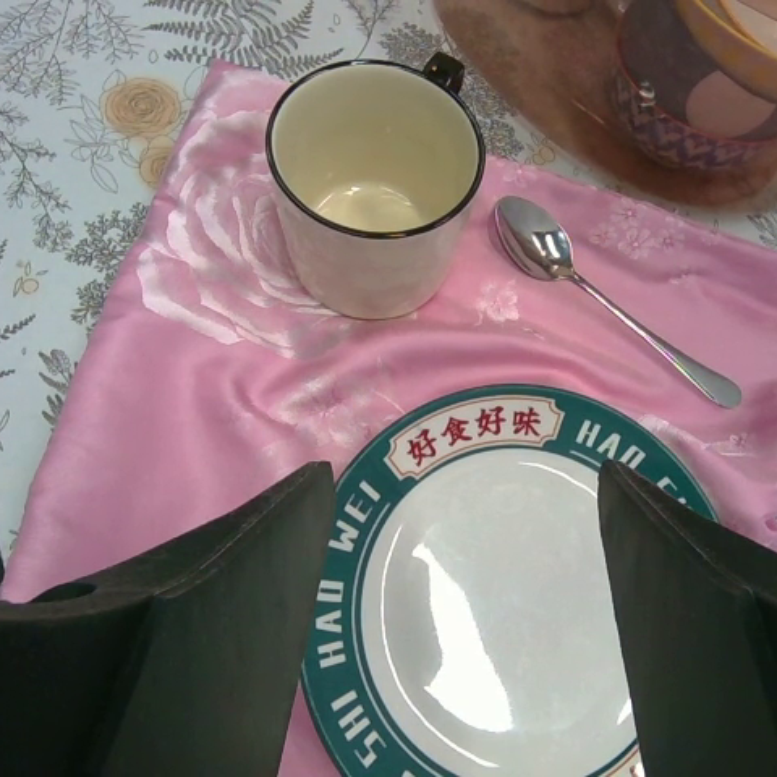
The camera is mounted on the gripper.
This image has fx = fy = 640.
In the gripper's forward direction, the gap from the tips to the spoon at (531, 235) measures 8 inches.
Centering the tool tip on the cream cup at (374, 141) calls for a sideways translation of 2 inches to the left.
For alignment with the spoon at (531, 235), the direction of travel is right.
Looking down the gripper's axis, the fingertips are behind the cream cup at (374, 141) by 8 inches.
